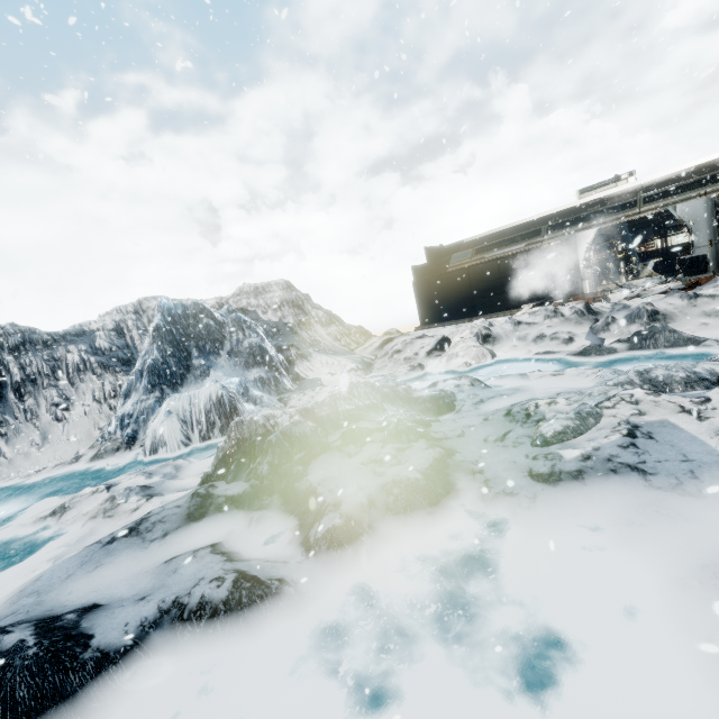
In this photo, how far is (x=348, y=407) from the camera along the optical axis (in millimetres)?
6980

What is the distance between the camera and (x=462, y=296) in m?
19.5

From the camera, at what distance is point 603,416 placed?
5348mm

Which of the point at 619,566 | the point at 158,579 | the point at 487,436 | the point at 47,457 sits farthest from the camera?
the point at 47,457

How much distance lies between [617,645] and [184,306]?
1868 cm

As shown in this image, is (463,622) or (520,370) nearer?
(463,622)

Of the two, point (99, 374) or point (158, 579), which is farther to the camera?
point (99, 374)

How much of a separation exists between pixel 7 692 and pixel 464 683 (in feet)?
11.5

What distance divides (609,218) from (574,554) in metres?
16.2

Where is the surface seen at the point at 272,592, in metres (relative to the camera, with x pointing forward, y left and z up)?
(3.46, 0.84, -2.24)

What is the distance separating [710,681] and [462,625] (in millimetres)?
1561

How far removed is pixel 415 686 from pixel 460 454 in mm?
3078

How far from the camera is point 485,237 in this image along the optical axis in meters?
20.6

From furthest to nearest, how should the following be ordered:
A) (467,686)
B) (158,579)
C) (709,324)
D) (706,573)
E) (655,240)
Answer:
(655,240) → (709,324) → (158,579) → (706,573) → (467,686)

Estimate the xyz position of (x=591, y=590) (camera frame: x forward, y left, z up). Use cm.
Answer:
(304, -196, -196)

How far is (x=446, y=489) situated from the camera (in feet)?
14.9

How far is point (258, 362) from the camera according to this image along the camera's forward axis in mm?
15086

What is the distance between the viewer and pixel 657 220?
19000 millimetres

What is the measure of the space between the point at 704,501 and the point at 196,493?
6445 mm

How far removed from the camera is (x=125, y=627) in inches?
131

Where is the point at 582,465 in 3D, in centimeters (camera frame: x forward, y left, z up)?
(436, -270, -129)

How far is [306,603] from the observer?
3422 millimetres

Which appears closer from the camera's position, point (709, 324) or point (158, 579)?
point (158, 579)
